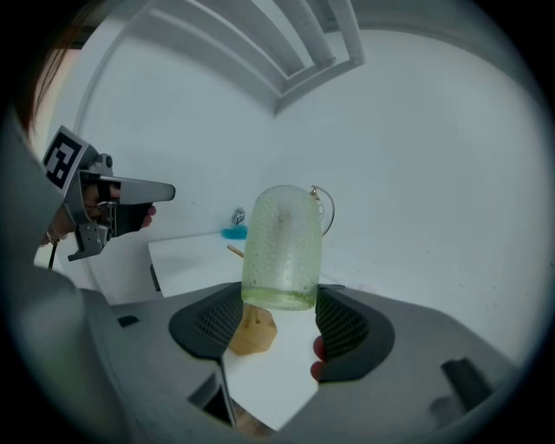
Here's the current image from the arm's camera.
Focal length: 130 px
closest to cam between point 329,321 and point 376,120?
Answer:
point 329,321
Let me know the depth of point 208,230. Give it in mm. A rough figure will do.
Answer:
699 mm
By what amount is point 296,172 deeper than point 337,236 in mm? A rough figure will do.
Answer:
102 mm
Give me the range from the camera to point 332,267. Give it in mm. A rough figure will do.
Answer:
601 mm
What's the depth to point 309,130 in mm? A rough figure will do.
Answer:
623 mm
